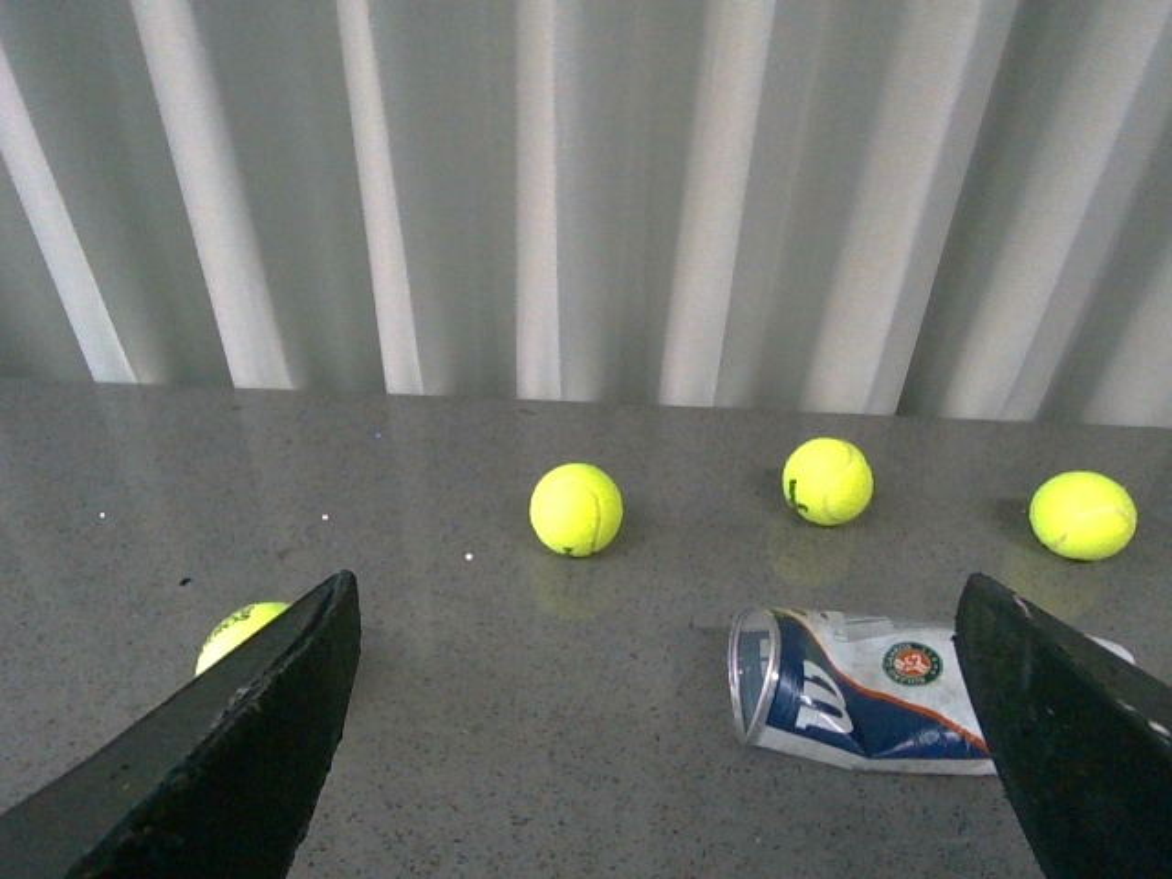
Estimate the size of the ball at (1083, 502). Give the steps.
Real span ≈ 6.6 cm
Opposite edges: (1083, 471), (1083, 559)
Apparent span = 559 - 471 = 88 px
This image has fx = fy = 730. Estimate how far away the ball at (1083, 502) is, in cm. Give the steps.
Distance = focal length · real span / apparent span = 730 · 6.6 / 88 = 54.8 cm
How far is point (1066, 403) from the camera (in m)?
0.769
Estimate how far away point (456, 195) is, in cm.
66.0
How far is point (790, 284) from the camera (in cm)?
70.0
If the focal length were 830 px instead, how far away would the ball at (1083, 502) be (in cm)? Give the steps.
Distance = focal length · real span / apparent span = 830 · 6.6 / 88 = 62.2 cm
